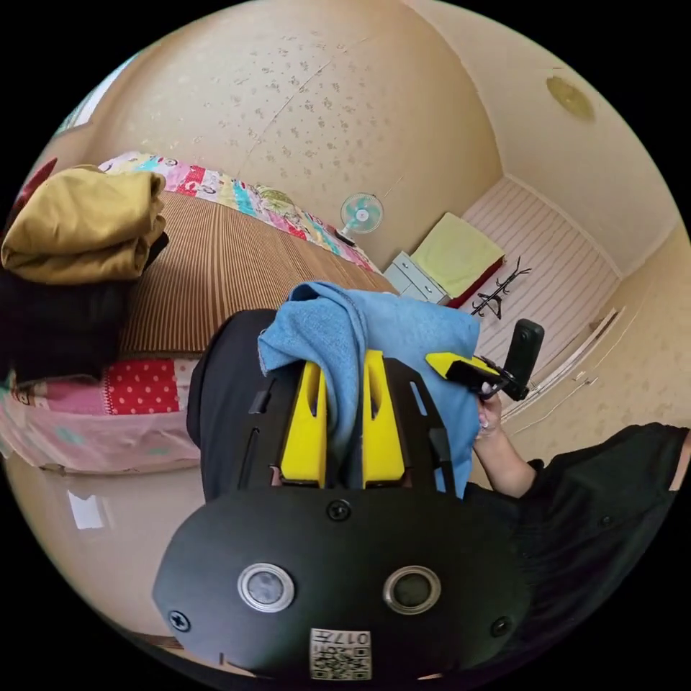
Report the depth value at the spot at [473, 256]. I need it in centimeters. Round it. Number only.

270

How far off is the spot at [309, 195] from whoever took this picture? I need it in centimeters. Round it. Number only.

186

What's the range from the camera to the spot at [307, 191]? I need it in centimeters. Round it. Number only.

181

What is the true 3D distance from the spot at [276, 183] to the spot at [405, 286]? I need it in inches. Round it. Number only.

98

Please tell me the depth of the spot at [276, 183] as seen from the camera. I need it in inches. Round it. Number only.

62

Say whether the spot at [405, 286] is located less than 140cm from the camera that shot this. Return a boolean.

false

